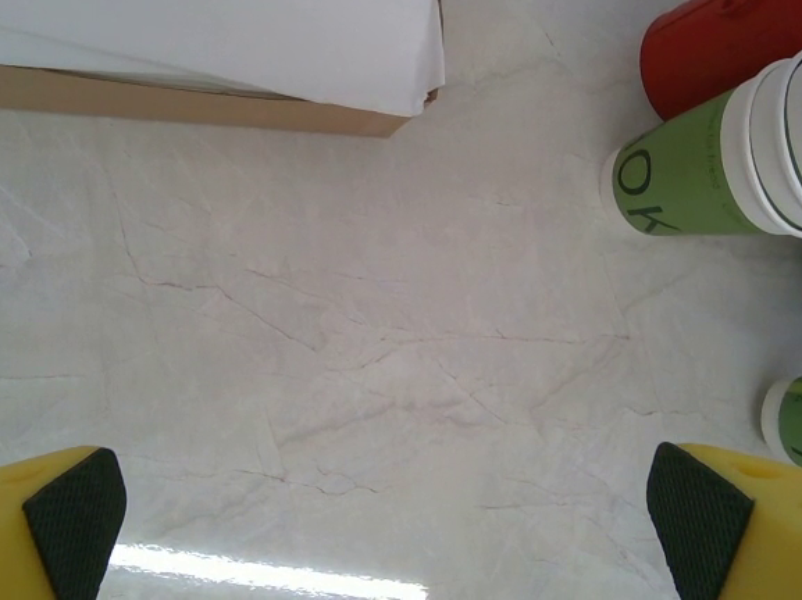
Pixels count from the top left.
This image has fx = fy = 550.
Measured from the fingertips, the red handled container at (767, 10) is 13.2 inches away.
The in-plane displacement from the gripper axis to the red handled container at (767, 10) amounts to 8.2 inches right and 2.7 inches up.
